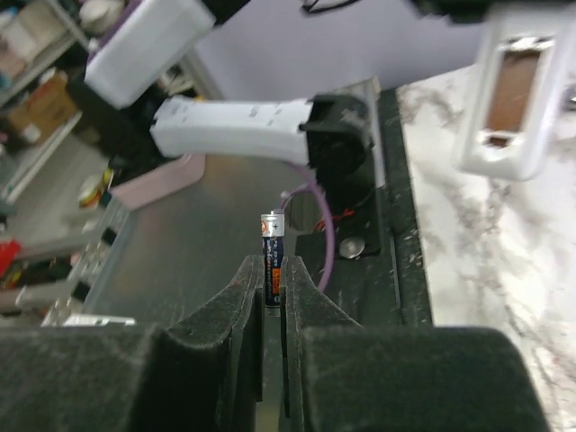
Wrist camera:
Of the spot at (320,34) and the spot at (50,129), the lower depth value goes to the spot at (320,34).
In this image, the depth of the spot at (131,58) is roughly 35cm.
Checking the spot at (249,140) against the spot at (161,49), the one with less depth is the spot at (161,49).
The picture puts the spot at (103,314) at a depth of 55cm.
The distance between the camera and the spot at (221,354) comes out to 4cm.
